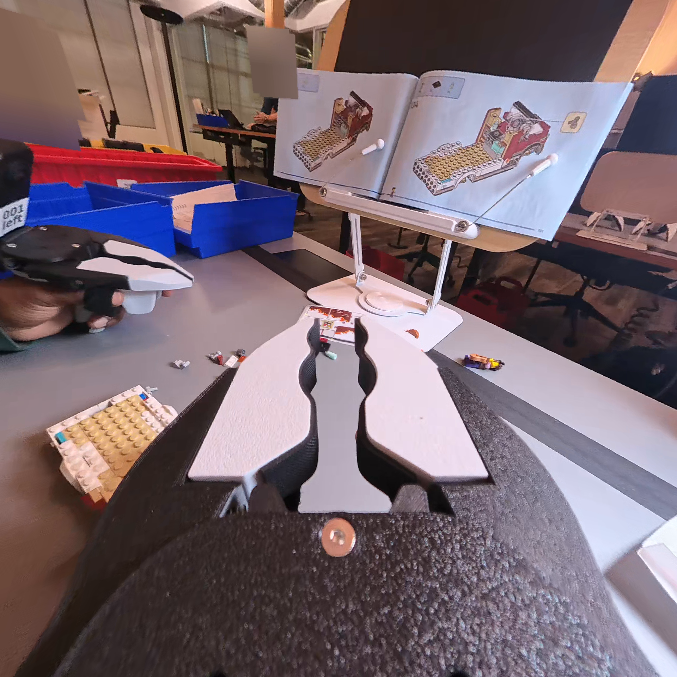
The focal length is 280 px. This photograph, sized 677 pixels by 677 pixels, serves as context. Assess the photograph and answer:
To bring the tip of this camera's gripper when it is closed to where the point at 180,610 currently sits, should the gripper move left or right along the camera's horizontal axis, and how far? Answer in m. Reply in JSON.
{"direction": "left", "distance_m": 0.023}

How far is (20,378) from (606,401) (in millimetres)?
626

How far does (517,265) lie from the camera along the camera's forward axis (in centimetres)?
326.0

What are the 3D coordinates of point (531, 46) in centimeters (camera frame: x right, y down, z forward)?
(17.6, -26.7, 25.9)

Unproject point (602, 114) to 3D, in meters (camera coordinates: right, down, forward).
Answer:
(0.224, -0.191, 0.242)

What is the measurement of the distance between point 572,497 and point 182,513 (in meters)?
0.30

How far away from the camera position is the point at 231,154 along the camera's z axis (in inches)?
135.77

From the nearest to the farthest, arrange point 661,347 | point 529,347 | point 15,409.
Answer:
point 15,409 → point 529,347 → point 661,347

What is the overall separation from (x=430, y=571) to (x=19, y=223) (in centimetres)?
40.7

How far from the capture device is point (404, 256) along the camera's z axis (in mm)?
2703

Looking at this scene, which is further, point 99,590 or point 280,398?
point 280,398

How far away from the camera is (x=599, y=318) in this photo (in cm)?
197.3

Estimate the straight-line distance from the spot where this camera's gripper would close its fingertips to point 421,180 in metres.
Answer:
0.25

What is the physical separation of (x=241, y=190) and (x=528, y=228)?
74.3 cm

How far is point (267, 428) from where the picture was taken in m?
0.07

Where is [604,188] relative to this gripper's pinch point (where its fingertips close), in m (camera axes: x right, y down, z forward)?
(1.090, -0.607, 1.018)

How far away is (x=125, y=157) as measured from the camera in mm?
822

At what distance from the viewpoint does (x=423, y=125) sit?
0.995 ft

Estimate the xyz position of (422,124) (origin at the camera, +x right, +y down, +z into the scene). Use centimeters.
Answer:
(9.0, -22.9, 30.4)

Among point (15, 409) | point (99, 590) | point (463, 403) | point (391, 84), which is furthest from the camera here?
point (391, 84)

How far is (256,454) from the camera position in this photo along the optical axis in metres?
0.07

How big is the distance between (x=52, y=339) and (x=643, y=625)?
0.56 m

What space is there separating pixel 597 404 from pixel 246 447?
41.8 cm

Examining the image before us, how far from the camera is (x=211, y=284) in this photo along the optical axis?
47.4 cm

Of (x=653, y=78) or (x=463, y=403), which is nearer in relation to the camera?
(x=463, y=403)

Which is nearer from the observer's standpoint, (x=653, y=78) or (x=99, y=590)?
(x=99, y=590)

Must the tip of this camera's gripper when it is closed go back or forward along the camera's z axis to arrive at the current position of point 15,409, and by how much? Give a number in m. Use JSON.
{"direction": "forward", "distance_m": 0.099}
